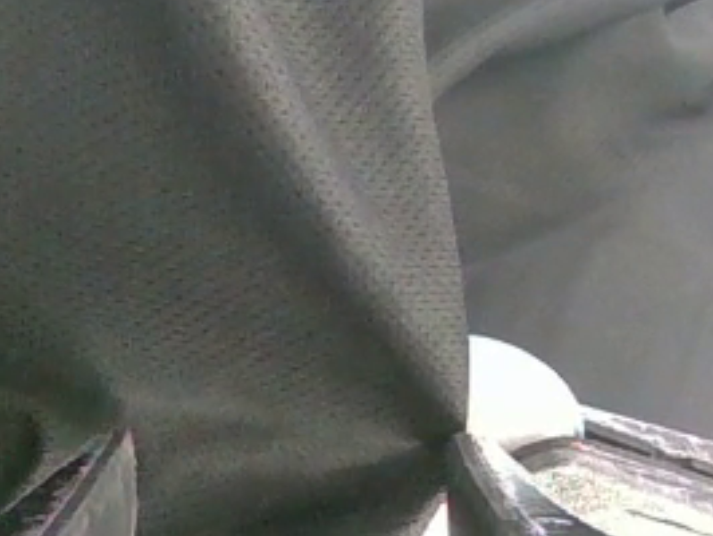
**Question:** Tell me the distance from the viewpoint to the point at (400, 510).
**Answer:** 0.152m

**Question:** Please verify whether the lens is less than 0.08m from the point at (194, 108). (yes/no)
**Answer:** No

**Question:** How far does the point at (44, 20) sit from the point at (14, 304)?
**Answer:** 0.035m

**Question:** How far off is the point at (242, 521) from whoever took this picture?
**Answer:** 0.154m

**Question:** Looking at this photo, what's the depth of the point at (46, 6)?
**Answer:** 0.121m

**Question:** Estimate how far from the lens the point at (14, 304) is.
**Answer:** 0.130m

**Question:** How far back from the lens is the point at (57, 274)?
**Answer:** 0.131m

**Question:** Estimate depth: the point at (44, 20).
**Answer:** 0.121m

